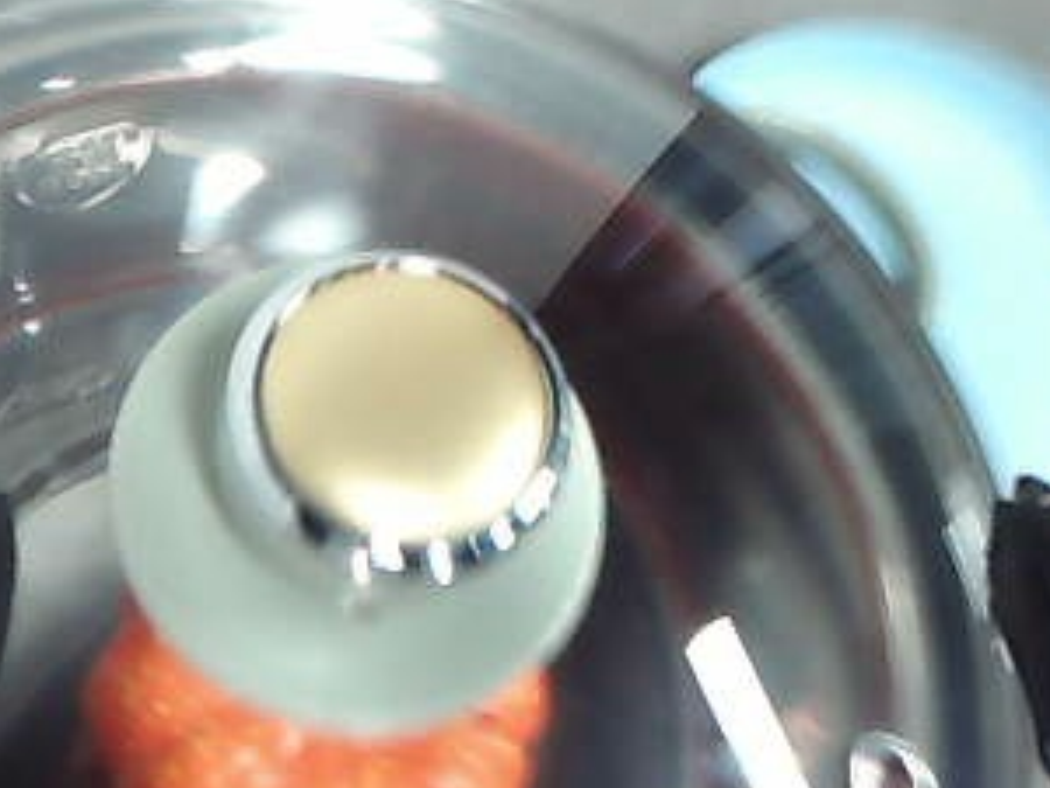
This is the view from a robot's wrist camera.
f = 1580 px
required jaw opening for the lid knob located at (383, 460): 6 cm
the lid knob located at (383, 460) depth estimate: 20 cm
